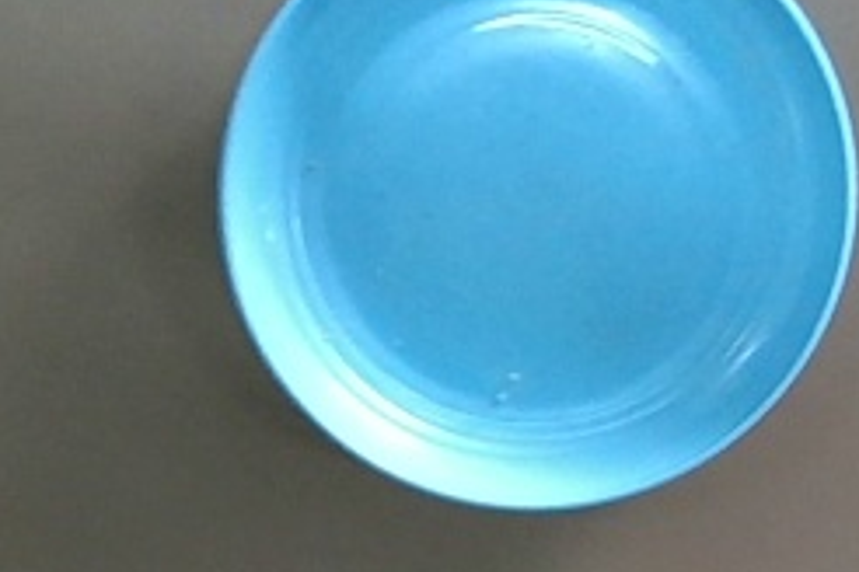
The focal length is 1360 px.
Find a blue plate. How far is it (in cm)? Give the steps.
Location: (539, 193)
Edge pixels: (221, 195), (857, 195)
Span in the image = 857 - 221 = 636 px
Actual span ≈ 19.8 cm
Distance from the camera = focal length · actual span / span in the image = 1360 · 19.8 / 636 = 42.3 cm
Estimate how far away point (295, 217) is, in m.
0.432
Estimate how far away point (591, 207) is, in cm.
44.2
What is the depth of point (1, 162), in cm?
43.1
